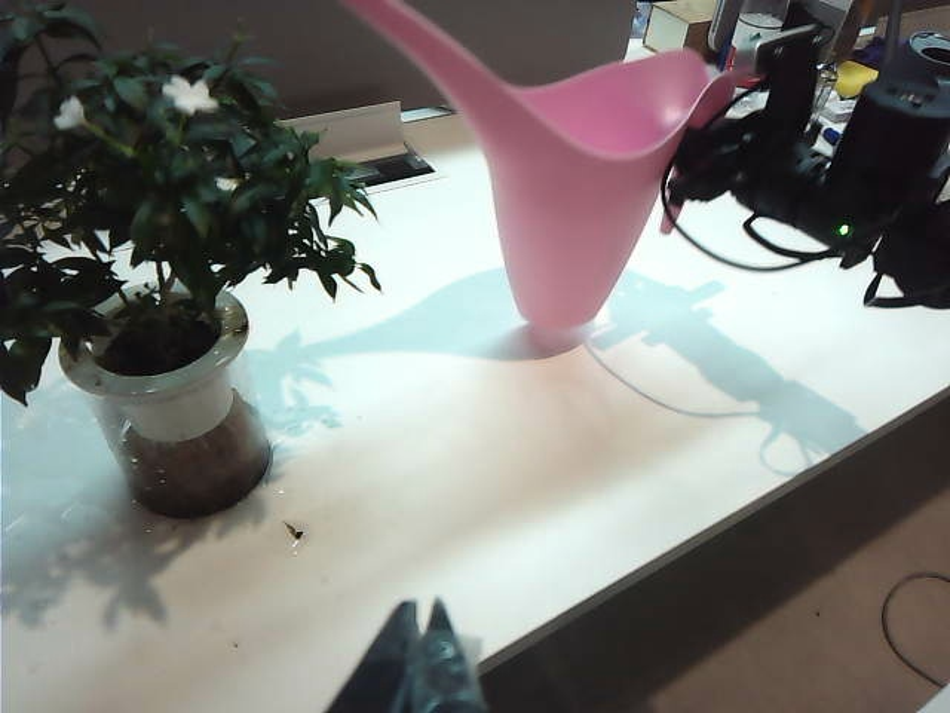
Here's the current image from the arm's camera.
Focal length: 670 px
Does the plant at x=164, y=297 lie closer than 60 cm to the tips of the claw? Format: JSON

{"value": true}

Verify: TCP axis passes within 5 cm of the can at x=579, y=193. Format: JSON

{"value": false}

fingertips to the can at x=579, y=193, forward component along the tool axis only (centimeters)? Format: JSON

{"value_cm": 42.5}

